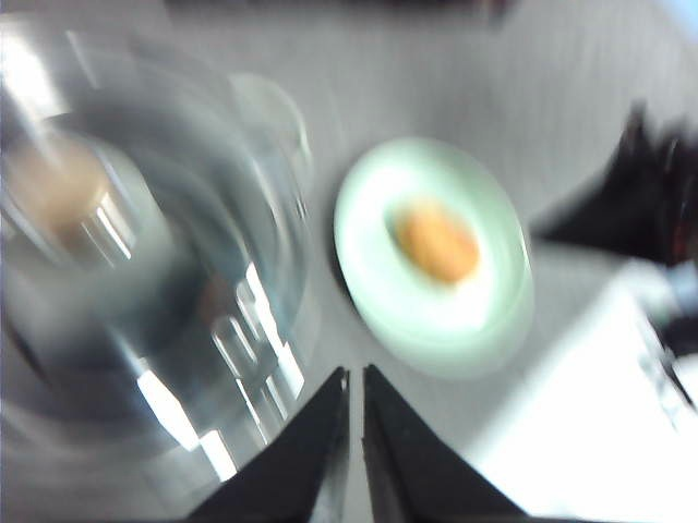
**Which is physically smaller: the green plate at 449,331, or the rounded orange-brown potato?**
rounded orange-brown potato

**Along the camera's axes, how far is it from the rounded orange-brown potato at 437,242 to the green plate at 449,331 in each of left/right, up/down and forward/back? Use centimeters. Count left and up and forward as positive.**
-1.5, -8.6, 2.0

